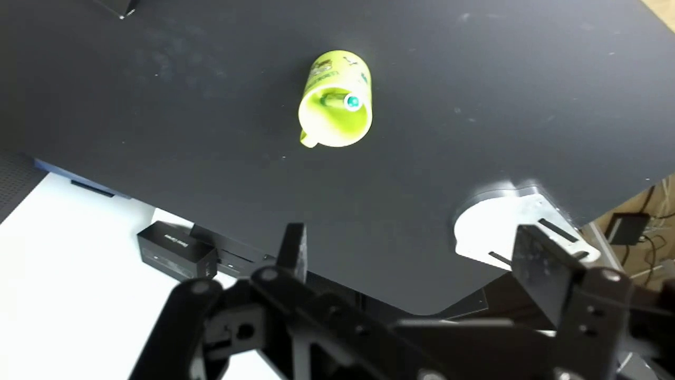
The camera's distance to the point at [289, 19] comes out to 483 mm.
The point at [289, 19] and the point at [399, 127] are 216 mm apart.
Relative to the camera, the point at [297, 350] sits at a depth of 98 mm.
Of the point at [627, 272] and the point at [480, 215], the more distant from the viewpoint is the point at [627, 272].
